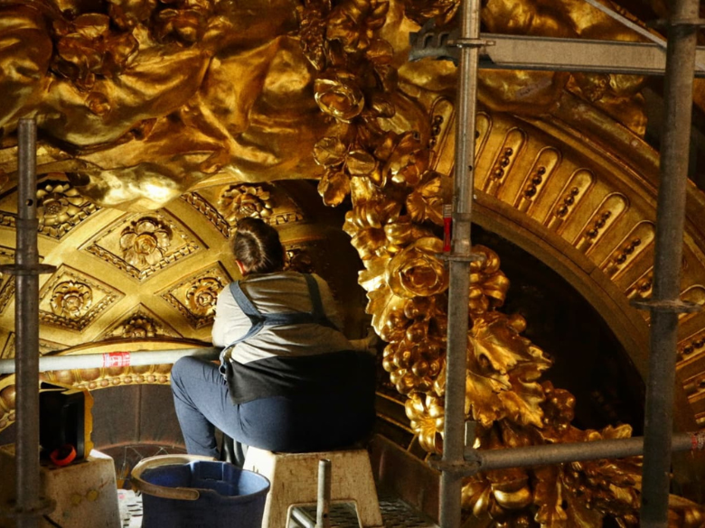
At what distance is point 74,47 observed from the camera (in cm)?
286

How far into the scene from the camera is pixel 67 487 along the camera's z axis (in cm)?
331

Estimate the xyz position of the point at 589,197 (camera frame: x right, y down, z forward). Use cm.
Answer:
(75, -21, 372)

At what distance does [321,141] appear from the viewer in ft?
10.6

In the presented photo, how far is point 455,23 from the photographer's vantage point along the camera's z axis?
10.9ft

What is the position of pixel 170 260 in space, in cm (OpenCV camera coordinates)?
(-59, -1, 378)

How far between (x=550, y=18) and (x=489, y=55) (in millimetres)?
945

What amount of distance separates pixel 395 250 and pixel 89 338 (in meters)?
1.11

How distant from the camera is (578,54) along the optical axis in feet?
8.57

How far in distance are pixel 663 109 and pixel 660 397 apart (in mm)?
596

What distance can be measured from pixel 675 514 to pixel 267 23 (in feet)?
6.34

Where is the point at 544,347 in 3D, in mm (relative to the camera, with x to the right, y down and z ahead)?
(656, 287, 4007)

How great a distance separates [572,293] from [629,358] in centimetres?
30

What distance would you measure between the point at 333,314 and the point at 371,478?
20.5 inches

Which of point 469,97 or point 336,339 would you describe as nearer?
point 469,97

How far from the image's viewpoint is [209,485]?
11.2 feet

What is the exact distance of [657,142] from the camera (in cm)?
378

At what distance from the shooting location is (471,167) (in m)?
2.63

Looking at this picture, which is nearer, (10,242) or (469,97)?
(469,97)

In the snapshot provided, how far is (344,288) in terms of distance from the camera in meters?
4.07

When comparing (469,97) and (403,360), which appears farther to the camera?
(403,360)
